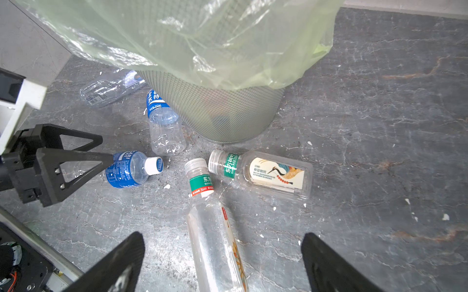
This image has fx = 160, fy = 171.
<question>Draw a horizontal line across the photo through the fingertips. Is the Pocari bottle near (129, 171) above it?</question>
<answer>Yes.</answer>
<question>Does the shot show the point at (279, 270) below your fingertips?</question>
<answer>Yes.</answer>
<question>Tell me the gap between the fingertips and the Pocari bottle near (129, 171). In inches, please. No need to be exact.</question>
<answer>10 inches.</answer>
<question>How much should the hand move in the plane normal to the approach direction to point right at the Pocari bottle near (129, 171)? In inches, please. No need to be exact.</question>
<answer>Left 6 inches; down 3 inches.</answer>
